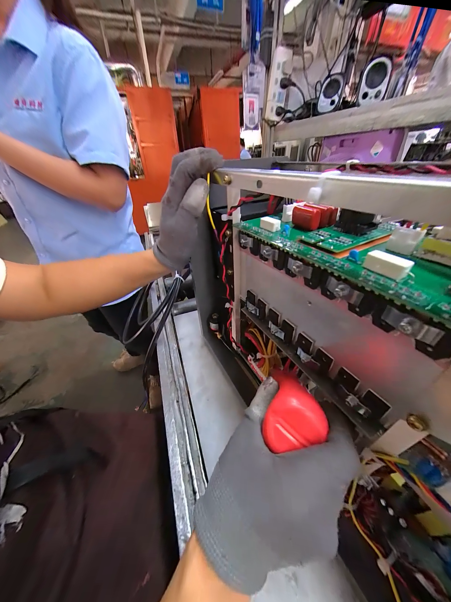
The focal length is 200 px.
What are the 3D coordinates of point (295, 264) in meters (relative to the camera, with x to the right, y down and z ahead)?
(0.057, -0.030, 0.161)

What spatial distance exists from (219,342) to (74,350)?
1.527 meters

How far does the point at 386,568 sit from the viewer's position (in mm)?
151

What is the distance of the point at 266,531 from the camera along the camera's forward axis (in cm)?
11.8

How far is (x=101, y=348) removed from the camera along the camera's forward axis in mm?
1475

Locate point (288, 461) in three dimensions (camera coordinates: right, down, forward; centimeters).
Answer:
(4.2, 10.7, 13.1)

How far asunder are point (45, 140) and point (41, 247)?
250 millimetres

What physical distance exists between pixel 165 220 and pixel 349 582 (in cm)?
39.1

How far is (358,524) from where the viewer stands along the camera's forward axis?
0.161 meters

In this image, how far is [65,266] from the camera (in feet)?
0.962

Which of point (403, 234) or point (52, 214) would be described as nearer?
point (403, 234)

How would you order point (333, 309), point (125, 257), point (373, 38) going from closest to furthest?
point (333, 309), point (125, 257), point (373, 38)

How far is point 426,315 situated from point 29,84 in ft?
2.210

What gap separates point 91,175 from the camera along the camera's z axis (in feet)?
1.347

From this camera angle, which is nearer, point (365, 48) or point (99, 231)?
point (99, 231)

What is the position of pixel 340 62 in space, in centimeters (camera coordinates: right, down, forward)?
(56.9, -117.9, 96.3)

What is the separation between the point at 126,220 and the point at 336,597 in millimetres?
737

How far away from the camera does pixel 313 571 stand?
178 mm

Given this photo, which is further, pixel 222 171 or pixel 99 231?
pixel 99 231

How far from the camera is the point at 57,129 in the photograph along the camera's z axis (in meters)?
0.387

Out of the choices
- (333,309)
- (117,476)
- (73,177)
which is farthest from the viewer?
(73,177)

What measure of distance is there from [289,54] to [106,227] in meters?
1.031

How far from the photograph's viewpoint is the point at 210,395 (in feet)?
1.029
